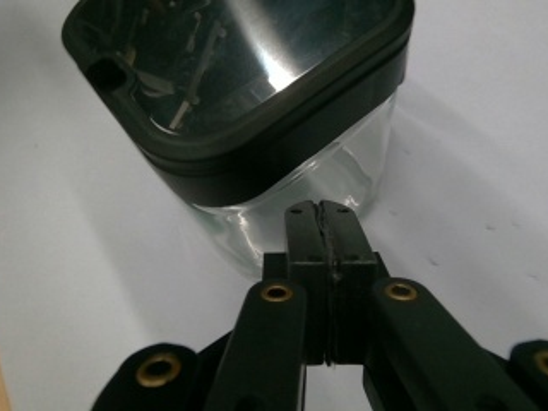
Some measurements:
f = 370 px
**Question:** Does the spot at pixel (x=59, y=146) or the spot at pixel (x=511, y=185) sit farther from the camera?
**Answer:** spot at pixel (x=59, y=146)

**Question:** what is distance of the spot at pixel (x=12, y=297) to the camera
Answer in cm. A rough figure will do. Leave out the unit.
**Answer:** 16

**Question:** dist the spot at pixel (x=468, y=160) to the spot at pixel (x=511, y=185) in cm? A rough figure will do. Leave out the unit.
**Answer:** 2

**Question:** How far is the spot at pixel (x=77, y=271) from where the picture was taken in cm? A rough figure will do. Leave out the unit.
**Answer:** 16

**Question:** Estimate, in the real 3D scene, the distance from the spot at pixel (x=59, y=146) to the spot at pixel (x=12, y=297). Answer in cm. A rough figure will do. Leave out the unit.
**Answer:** 8

